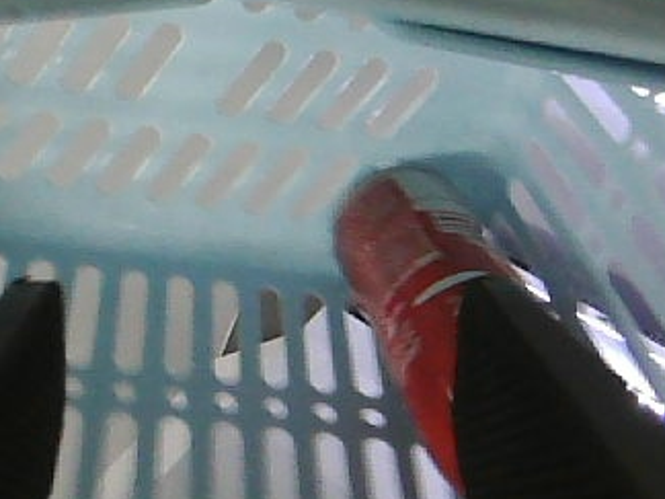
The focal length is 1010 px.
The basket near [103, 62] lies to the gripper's left.
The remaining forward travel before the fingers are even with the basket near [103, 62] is 21 centimeters.
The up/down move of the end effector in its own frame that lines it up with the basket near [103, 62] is 4 centimeters down.
